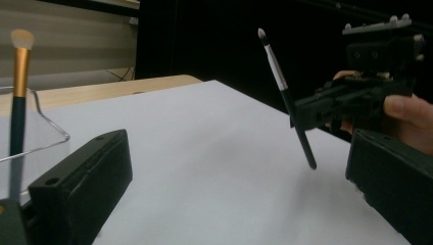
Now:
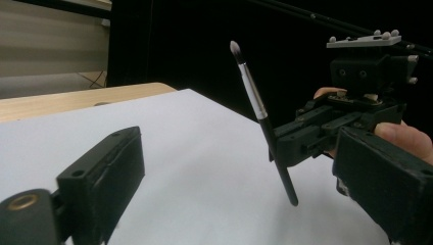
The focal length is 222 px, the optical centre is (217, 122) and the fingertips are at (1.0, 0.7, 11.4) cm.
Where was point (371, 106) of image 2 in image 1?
[382, 82]
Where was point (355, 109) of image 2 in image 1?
[368, 86]
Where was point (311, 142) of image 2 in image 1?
[326, 110]
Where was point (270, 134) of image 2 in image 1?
[290, 104]
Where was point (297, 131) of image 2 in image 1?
[314, 102]
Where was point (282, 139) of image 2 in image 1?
[300, 107]
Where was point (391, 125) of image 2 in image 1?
[400, 97]
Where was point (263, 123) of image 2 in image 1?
[284, 94]
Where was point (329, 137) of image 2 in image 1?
[341, 107]
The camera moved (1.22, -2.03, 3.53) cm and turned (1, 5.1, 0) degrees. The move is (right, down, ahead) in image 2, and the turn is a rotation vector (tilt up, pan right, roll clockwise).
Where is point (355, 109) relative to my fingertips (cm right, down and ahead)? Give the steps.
In image 1: (368, 86)
Lens distortion: small
With the camera's turn undone = (368, 86) rotated by (-1, -5.1, 0) degrees = (340, 92)
Disparity in y = 92 - 109 = -17 px
Pixels from centre = 92 - 122 = -30 px
Depth = (focal length · move down - pixels from centre · move ahead) / disparity = (222 · (-2.03) - (-30) · 3.53) / (-17) = (-450.66 - (-105.9)) / (-17) = -344.76 / (-17) = 20.3 cm
Right of the camera ≈ 12.8 cm
Down from the camera ≈ -1.2 cm
From the fingertips = (right, down, depth) - fingertips = (12.8, -1.2, 20.3) - (1.0, 0.7, 11.4) = (11.8, -1.9, 8.9) cm
Between the fingers? no
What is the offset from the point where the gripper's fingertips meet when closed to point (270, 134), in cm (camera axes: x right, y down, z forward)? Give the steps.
In image 1: (290, 104)
Lens distortion: small
With the camera's turn undone = (290, 104) rotated by (-1, -5.1, 0) degrees = (269, 108)
Disparity in y = 108 - 134 = -26 px
Pixels from centre = 108 - 122 = -14 px
Depth = (focal length · move down - pixels from centre · move ahead) / disparity = (222 · (-2.03) - (-14) · 3.53) / (-26) = (-450.66 - (-49.42)) / (-26) = -401.24 / (-26) = 15.4 cm
Right of the camera = (x - centre x) · depth / focal length = (270 - 217) · 15.4 / 222 = 3.7 cm
Down from the camera = (y - centre y) · depth / focal length = (134 - 122) · 15.4 / 222 = 0.8 cm
From the fingertips = (right, down, depth) - fingertips = (3.7, 0.8, 15.4) - (1.0, 0.7, 11.4) = (2.7, 0.1, 4.0) cm
Between the fingers? no
